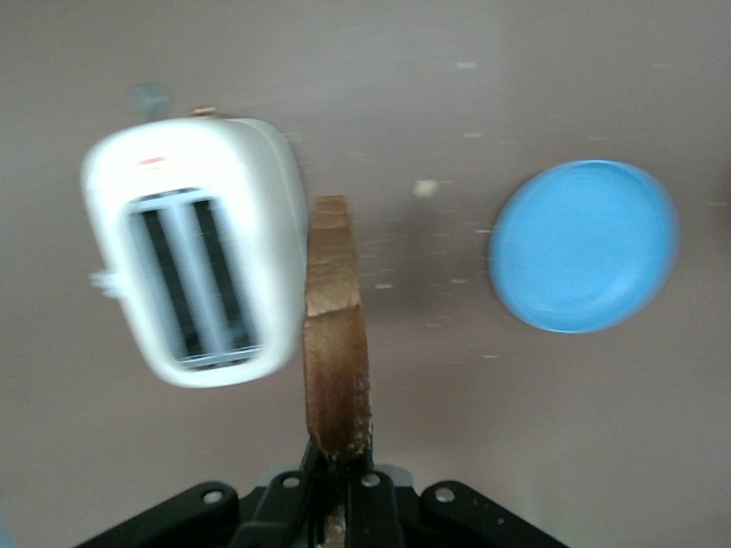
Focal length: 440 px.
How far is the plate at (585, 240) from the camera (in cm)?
51.0
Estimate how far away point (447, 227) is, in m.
0.505
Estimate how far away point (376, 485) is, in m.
0.115
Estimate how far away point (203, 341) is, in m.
0.372
